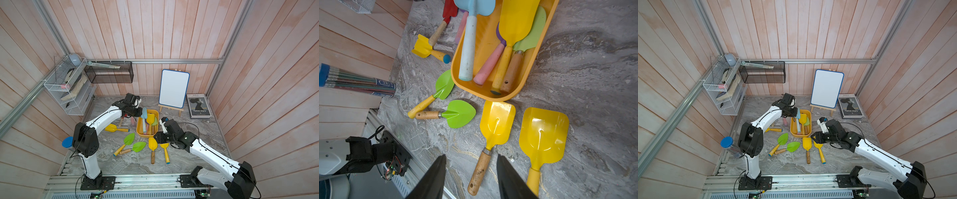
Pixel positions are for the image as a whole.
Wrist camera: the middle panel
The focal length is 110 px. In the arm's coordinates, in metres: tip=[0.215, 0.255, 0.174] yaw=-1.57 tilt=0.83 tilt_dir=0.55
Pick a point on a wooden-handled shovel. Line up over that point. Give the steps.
Wooden-handled shovel: pixel (497, 120)
Going straight down, the gripper lands at: (511, 139)
Error right in the picture ~ -0.026 m
Error up in the picture ~ 0.037 m
Picture right, in the arm's axes = (cos(yaw), sin(yaw)) = (cos(-1.57), sin(-1.57)) = (0.001, -1.000)
Picture up, in the arm's axes = (-sin(yaw), cos(yaw)) = (1.000, 0.001)
Move = error right * picture right + error up * picture up = -0.026 * (0.001, -1.000) + 0.037 * (1.000, 0.001) = (0.037, 0.026) m
Target = tip + move = (0.215, 0.255) + (0.037, 0.026) = (0.252, 0.281) m
Length of the move = sqrt(0.037**2 + 0.026**2) = 0.045 m
Lined up before moving (within 0.02 m)? 0.045 >= 0.02, so no
